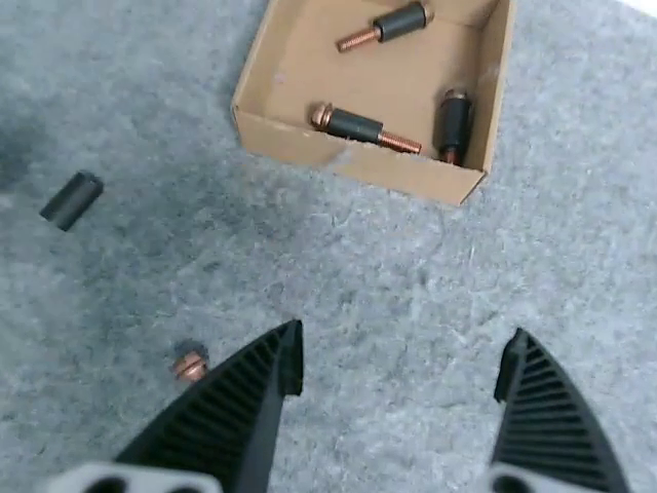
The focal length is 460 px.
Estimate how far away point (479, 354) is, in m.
0.277
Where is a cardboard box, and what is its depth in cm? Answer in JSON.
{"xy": [393, 82], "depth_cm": 33.0}
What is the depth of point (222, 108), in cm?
31.6
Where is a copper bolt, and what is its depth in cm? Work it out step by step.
Pixel: (190, 369)
Endpoints: (176, 375), (205, 360)
Size in pixels = √((205 − 176)² + (375 − 360)²) = 33 px
Physical size ≈ 1.7 cm
Depth = focal length × physical size / size in pixels = 460 × 1.7 / 33 = 23.7 cm
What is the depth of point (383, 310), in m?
0.281
